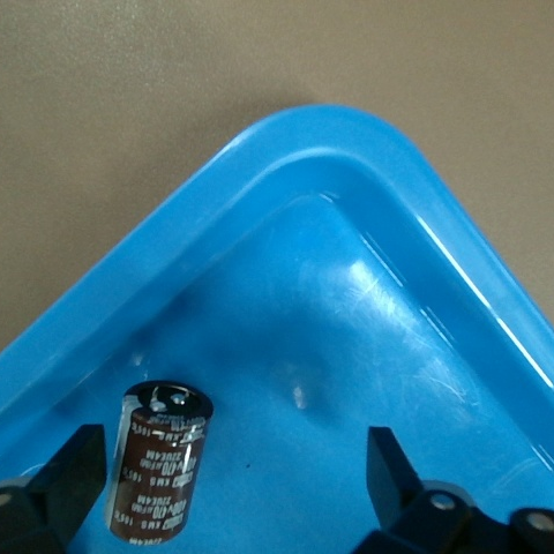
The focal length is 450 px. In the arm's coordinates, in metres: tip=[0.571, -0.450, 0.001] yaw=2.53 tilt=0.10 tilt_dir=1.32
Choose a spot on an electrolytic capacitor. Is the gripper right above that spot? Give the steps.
Electrolytic capacitor: at (158, 462)
Where the gripper would land: (236, 443)
Error right in the picture ≈ -0.023 m
Error up in the picture ≈ 0.011 m (measured in the arm's xy plane; from this camera angle, the point appears below the landing spot)
Picture right, in the arm's axes = (cos(yaw), sin(yaw)) = (cos(2.53), sin(2.53)) = (-0.819, 0.574)
Picture up, in the arm's axes = (-sin(yaw), cos(yaw)) = (-0.574, -0.819)
Move = error right * picture right + error up * picture up = -0.023 * (-0.819, 0.574) + 0.011 * (-0.574, -0.819) = (0.013, -0.022) m
Goal = tip + move = (0.571, -0.450) + (0.013, -0.022) = (0.584, -0.472) m
Length of the move = sqrt(0.013^2 + (-0.022)^2) = 0.026 m
Lined up (within 0.02 m)? 0.026 >= 0.02, so no
